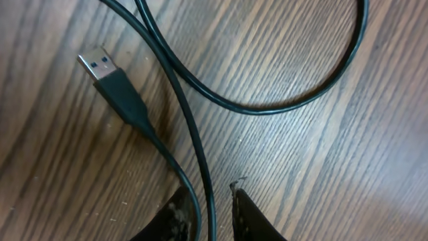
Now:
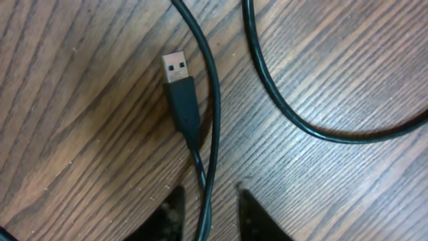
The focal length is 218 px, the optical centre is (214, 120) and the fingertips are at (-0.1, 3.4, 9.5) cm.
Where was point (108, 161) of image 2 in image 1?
[53, 197]
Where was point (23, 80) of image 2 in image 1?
out of view
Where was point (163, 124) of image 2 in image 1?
[99, 143]
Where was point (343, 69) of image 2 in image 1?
[253, 47]
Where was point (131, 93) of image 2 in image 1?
[56, 120]
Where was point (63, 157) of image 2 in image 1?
[2, 205]
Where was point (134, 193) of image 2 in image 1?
[91, 219]
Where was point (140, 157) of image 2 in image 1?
[87, 183]
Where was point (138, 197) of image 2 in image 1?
[98, 222]
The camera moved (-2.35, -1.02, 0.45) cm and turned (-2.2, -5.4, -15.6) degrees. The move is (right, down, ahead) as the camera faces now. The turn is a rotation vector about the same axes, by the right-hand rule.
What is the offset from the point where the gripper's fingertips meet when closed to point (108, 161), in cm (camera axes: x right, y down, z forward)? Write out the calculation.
In image 1: (53, 197)
Lens distortion: small
Without the rotation = (53, 197) rotated by (2.2, 5.4, 15.6) degrees = (72, 143)
Parallax in x = 72 - 108 = -36 px
Pixels from centre = 72 - 214 = -142 px
Depth = (focal length * move right - pixels from centre * move ahead) / parallax = (218 * (-2.35) - (-142) * 0.45) / (-36) = (-512.3 - (-63.9)) / (-36) = -448.4 / (-36) = 12.5 cm
Right of the camera = (x - centre x) * depth / focal length = (108 - 214) * 12.5 / 218 = -6.1 cm
Down from the camera = (y - centre y) * depth / focal length = (161 - 120) * 12.5 / 218 = 2.4 cm
Offset = (right, down, depth) - fingertips = (-6.1, 2.4, 12.5) - (-0.1, 3.4, 9.5) = (-6.0, -1.0, 3.0) cm
Is that point where the fingertips would close? no
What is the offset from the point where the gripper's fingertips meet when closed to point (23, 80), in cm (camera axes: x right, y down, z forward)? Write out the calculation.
In image 1: out of view, so can't triangulate
Estimated depth: about 10.5 cm
Right of the camera = (x - centre x) * depth / focal length = (23 - 214) * 10.5 / 218 = -9.2 cm
Down from the camera = (y - centre y) * depth / focal length = (80 - 120) * 10.5 / 218 = -1.9 cm
Offset = (right, down, depth) - fingertips = (-9.2, -1.9, 10.5) - (-0.1, 3.4, 9.5) = (-9.1, -5.3, 1.0) cm
Is that point where the fingertips would close? no
